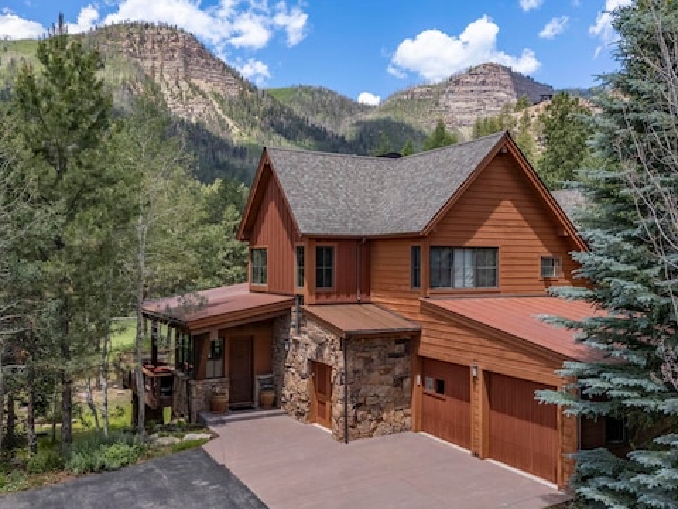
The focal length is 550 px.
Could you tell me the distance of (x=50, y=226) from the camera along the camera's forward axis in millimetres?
13333

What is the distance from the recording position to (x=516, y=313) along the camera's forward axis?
13.8m

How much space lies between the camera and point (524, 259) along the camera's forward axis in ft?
55.0

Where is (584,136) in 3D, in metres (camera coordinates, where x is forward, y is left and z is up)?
(43.59, -19.60, 9.42)

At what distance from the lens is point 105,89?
52.1 ft

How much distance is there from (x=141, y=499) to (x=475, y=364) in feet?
25.0

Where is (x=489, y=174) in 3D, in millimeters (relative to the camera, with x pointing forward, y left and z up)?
(16109, -4434, 2348)

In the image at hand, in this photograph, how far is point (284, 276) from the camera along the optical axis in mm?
18270

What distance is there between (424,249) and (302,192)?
480cm

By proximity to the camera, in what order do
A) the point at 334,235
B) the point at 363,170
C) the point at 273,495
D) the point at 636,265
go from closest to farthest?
the point at 636,265 < the point at 273,495 < the point at 334,235 < the point at 363,170

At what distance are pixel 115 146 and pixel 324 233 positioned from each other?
6.19m

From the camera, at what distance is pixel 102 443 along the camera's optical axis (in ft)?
46.1

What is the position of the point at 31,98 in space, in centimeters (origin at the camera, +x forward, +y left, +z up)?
(1400, 773, 393)

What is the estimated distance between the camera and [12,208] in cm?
1356

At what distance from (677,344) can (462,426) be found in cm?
650

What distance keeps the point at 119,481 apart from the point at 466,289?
32.9 feet

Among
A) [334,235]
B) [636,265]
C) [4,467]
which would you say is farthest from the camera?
[334,235]

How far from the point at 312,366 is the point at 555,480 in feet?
24.3

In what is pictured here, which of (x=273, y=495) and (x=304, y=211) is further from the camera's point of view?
(x=304, y=211)

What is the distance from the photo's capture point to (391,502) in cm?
1030

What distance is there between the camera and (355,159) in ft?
67.5

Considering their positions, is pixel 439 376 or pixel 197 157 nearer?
pixel 439 376

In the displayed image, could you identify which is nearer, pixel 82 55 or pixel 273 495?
pixel 273 495
